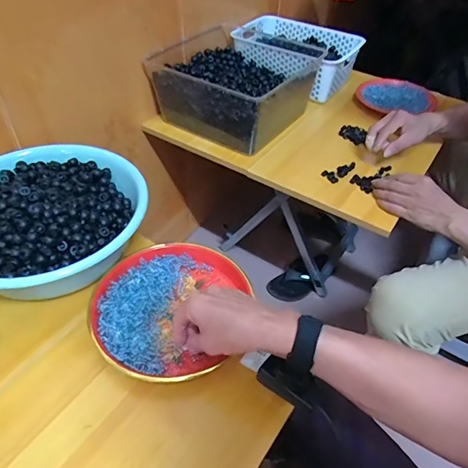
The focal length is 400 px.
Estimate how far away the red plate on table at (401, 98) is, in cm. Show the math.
Opposite edges: (355, 96), (434, 96)
True size ≈ 19.5 cm
Size in the image = 434 - 355 = 79 px
Distance = focal length · true size / size in the image = 400 · 19.5 / 79 = 98.7 cm
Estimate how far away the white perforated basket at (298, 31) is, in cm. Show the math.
Opposite edges: (249, 21), (337, 90)
True size ≈ 28.5 cm
Size in the image = √((337 - 249)² + (90 - 21)²) = 112 px
Distance = focal length · true size / size in the image = 400 · 28.5 / 112 = 101.8 cm
